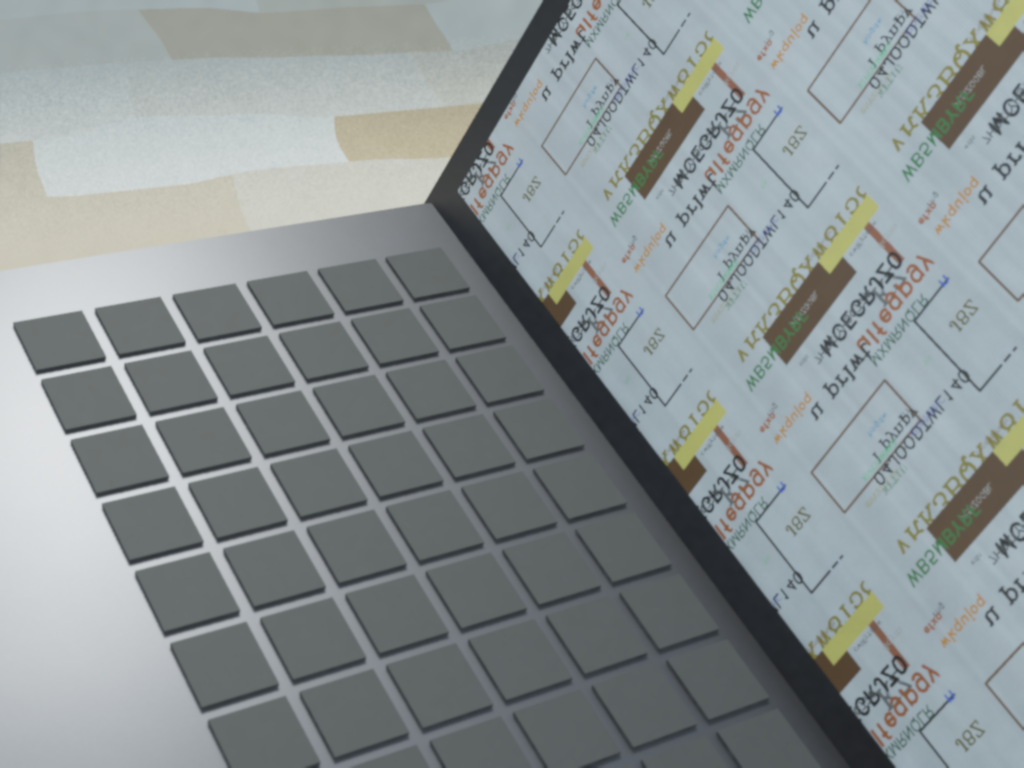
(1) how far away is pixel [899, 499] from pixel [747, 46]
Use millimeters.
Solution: 106
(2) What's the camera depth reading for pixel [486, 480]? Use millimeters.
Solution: 385
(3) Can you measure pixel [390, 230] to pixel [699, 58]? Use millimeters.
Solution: 98
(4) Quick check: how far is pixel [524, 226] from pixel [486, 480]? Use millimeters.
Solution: 75
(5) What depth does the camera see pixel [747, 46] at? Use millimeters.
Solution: 379
